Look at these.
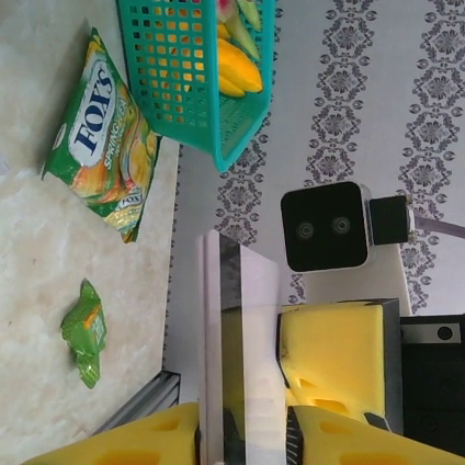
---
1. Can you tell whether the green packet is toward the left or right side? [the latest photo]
left
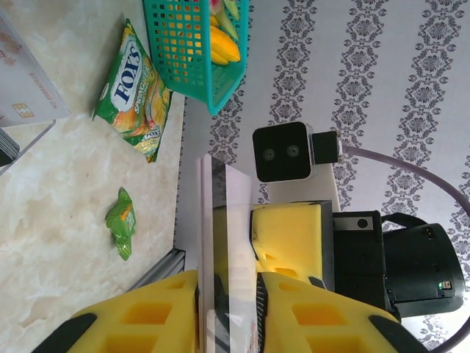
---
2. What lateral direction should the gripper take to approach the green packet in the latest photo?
left
